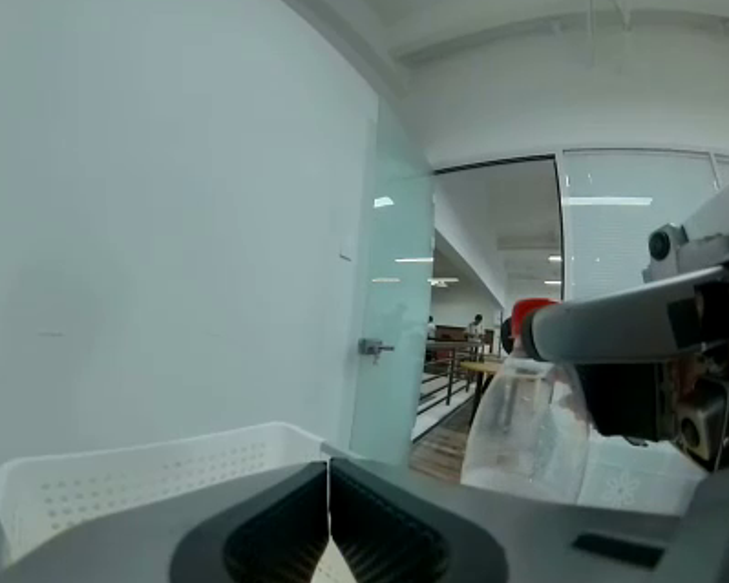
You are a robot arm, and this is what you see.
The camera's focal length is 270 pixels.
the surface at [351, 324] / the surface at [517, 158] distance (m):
1.59
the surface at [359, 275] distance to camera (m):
1.34
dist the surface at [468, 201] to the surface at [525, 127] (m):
1.05
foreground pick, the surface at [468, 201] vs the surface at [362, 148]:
surface at [362, 148]
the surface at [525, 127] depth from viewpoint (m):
1.69
